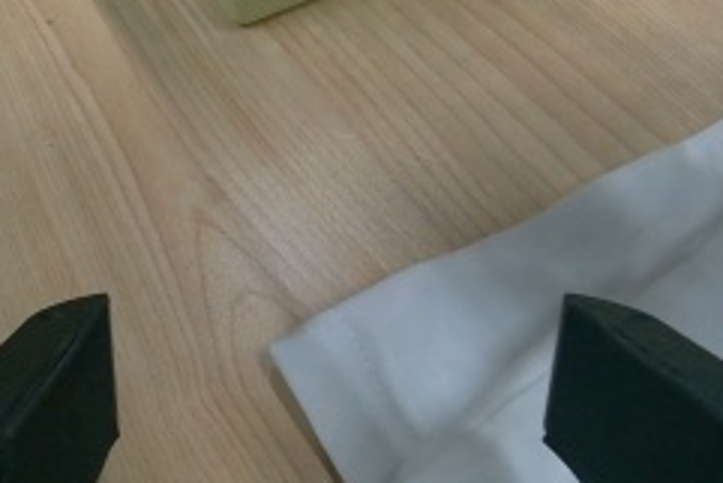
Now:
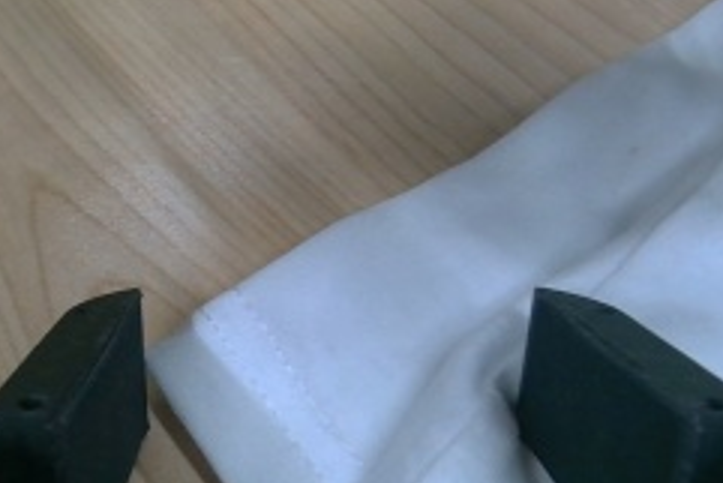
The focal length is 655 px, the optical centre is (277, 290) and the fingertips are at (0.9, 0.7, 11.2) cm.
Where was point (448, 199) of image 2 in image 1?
[498, 253]
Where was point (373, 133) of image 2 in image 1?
[446, 200]
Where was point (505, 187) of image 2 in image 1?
[542, 247]
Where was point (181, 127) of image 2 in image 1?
[305, 185]
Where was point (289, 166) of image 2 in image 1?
[381, 220]
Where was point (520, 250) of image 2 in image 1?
[547, 293]
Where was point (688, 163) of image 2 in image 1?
[681, 242]
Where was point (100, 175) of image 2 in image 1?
[245, 215]
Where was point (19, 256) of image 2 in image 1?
[187, 269]
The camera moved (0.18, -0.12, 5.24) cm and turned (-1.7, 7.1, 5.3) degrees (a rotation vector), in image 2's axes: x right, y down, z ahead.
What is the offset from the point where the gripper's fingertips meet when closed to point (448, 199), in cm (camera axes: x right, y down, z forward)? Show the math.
Match in image 1: (498, 253)
Lens distortion: small
With the camera's turn undone = (498, 253) rotated by (1.7, -7.1, -5.3) degrees = (406, 219)
Parallax in x = 406 - 448 = -42 px
Pixels from centre = 406 - 277 = 129 px
Depth = (focal length × move right - pixels from centre × move ahead) / parallax = (655 × 0.18 - 129 × 5.24) / (-42) = (117.9 - 675.96) / (-42) = -558.06 / (-42) = 13.3 cm
Right of the camera = (x - centre x) × depth / focal length = (448 - 277) × 13.3 / 655 = 3.5 cm
Down from the camera = (y - centre y) × depth / focal length = (199 - 290) × 13.3 / 655 = -1.8 cm
Offset = (right, down, depth) - fingertips = (3.5, -1.8, 13.3) - (0.9, 0.7, 11.2) = (2.6, -2.5, 2.1) cm
Would the fingertips close on that exact spot? no
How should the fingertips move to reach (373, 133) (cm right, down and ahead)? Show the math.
Match in image 1: (446, 200)
Lens distortion: small
With the camera's turn undone = (446, 200) rotated by (1.7, -7.1, -5.3) degrees = (353, 171)
Parallax in y = 171 - 133 = 38 px
Pixels from centre = 171 - 290 = -119 px
Depth = (focal length × move down - pixels from centre × move ahead) / parallax = (655 × (-0.12) - (-119) × 5.24) / 38 = (-78.6 - (-623.56)) / 38 = 544.96 / 38 = 14.3 cm
Right of the camera = (x - centre x) × depth / focal length = (373 - 277) × 14.3 / 655 = 2.1 cm
Down from the camera = (y - centre y) × depth / focal length = (133 - 290) × 14.3 / 655 = -3.4 cm
Offset = (right, down, depth) - fingertips = (2.1, -3.4, 14.3) - (0.9, 0.7, 11.2) = (1.2, -4.1, 3.1) cm
Would the fingertips close on that exact spot? no
